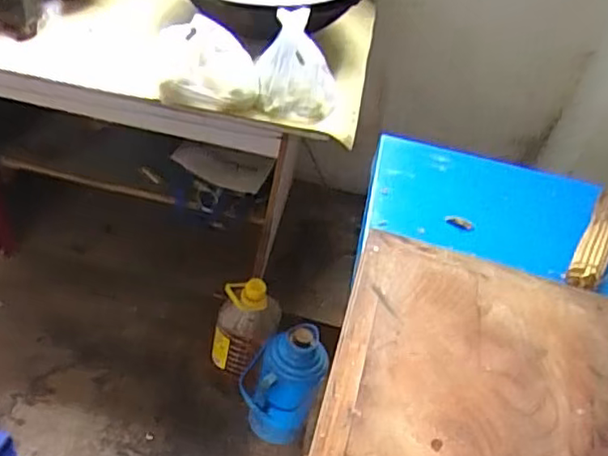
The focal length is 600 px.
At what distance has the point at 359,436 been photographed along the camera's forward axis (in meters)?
0.666

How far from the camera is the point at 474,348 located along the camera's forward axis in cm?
80.0

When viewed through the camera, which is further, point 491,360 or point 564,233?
point 564,233

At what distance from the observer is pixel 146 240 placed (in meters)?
1.525

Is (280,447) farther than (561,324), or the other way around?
(280,447)

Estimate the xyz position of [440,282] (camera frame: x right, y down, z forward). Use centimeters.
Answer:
(18.6, 7.8, 86.8)

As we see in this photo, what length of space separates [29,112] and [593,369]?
1.165m

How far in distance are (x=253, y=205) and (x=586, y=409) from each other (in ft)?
2.686

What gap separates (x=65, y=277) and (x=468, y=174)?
109.5cm

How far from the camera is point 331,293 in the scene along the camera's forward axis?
5.239ft

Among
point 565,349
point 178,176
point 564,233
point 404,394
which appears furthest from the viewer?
point 178,176

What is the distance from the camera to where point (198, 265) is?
1.532m

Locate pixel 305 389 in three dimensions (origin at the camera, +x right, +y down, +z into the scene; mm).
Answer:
(1, 362, 1321)

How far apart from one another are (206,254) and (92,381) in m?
0.433

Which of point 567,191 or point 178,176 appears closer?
point 567,191

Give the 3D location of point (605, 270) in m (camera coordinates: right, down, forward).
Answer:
(0.439, 0.068, 0.958)

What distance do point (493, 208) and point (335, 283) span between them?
2.097ft

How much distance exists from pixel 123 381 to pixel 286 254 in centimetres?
57.4

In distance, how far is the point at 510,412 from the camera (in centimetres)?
73.2

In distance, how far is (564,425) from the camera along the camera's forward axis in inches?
28.98

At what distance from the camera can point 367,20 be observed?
140.6 centimetres

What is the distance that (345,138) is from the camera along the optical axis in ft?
3.887

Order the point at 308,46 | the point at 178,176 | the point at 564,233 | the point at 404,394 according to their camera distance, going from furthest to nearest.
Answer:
the point at 178,176 → the point at 308,46 → the point at 564,233 → the point at 404,394
